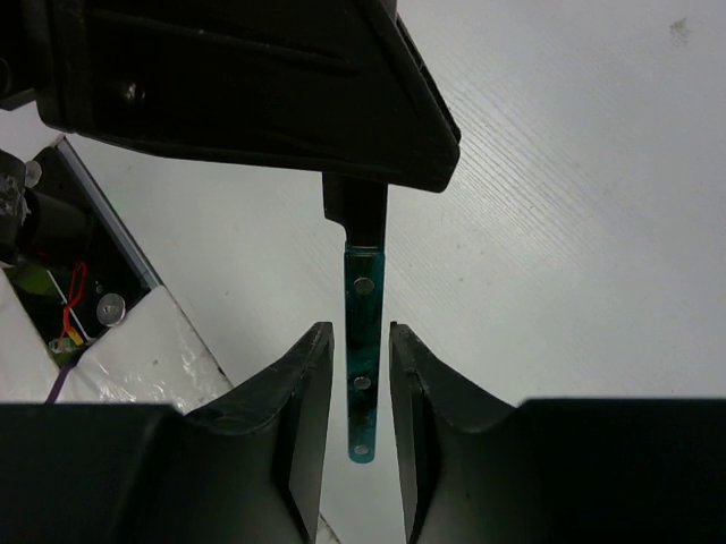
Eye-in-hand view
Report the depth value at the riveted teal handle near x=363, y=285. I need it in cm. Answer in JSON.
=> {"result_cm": 13.5}
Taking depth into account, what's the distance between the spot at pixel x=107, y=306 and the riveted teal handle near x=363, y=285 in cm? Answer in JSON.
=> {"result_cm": 34.8}
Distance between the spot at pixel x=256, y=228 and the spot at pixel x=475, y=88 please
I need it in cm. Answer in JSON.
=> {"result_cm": 21.2}
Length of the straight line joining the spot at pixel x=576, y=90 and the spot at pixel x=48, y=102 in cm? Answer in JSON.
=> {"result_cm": 35.3}
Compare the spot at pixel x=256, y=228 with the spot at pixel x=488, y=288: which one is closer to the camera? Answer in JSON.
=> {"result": "spot at pixel x=488, y=288"}
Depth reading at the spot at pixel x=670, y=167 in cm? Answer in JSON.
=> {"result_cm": 31.2}
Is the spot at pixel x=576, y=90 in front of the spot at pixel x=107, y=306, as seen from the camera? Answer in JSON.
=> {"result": true}
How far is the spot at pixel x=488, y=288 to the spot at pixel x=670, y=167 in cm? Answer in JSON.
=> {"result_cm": 15.3}
